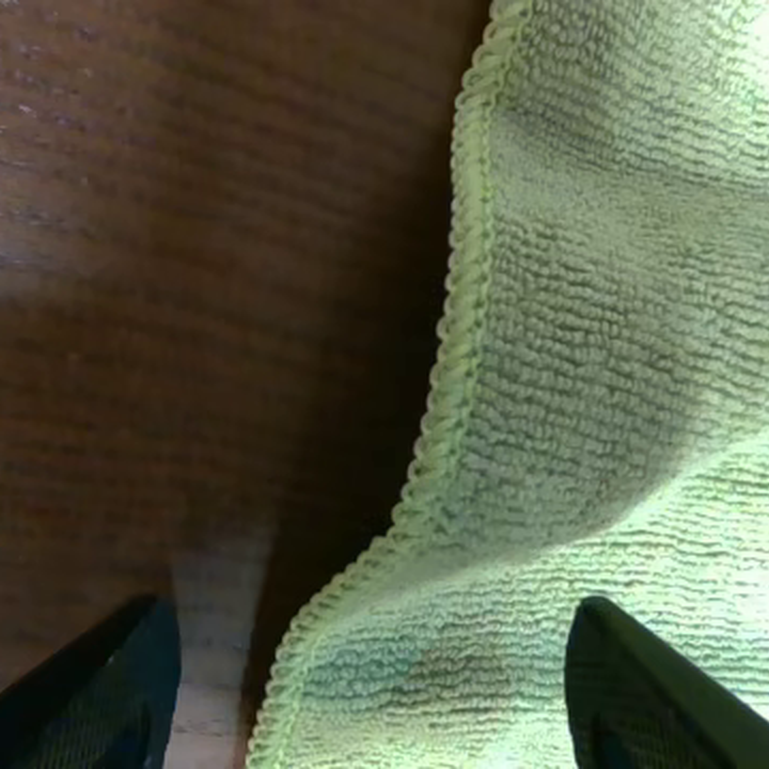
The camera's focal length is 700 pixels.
1. Is the green cloth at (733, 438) on the left or right of the gripper as seen in the photo?
[A] right
[B] left
A
2. How far does the hand have to reach forward to get level with the green cloth?
0.027 meters.
3. Q: Based on the wrist camera image, which vertical direction must the end effector shift to point directly at the green cloth?
[A] down
[B] up
B
